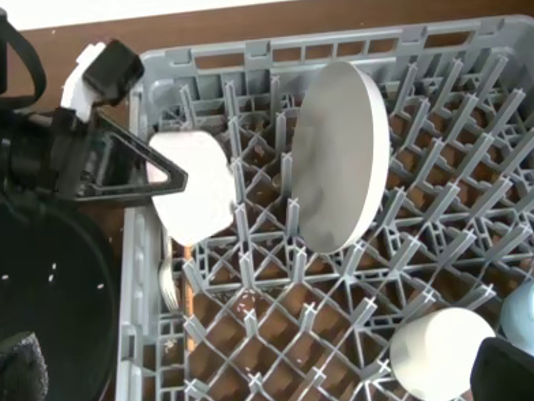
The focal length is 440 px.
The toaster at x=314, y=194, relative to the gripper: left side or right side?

Not in view

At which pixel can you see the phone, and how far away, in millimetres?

No phone visible

